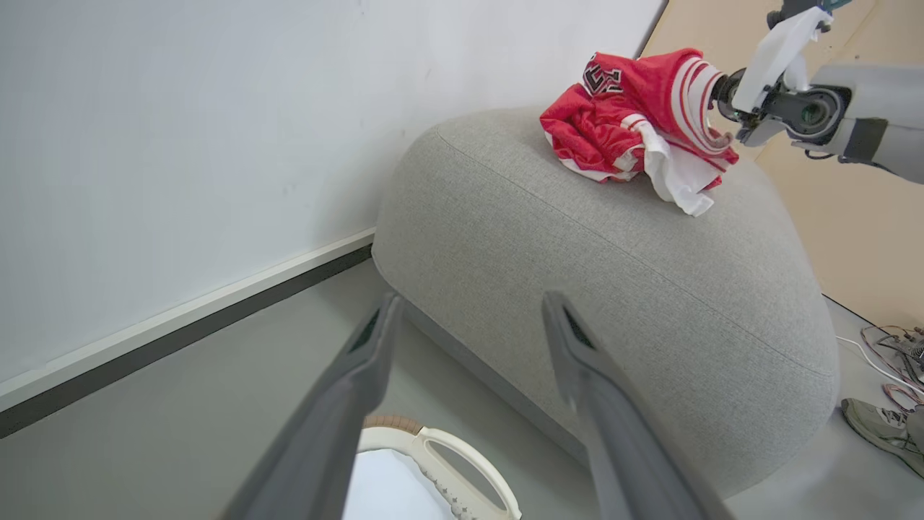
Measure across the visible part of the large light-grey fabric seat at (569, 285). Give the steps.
Actual size: about 54.6 cm
Edges: (375, 235), (838, 356)
Size in the image = sqrt((838 - 375)^2 + (356 - 235)^2) = 479 px
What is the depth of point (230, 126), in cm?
35.8
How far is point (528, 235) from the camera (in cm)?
37.8
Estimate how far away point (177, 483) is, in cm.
35.4
